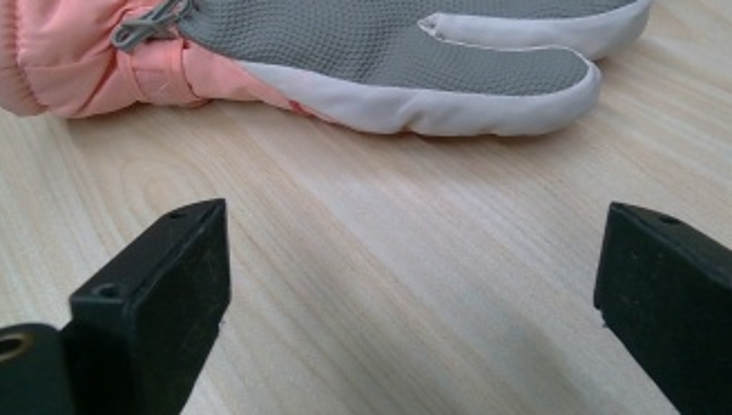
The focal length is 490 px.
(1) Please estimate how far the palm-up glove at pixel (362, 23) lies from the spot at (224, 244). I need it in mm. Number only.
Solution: 84
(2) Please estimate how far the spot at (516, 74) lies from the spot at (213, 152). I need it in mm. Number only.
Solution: 101
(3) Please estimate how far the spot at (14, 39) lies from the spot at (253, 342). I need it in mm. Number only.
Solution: 115
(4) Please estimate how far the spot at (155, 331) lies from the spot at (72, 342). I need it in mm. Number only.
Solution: 10
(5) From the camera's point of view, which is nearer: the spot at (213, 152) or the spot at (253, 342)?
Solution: spot at (253, 342)
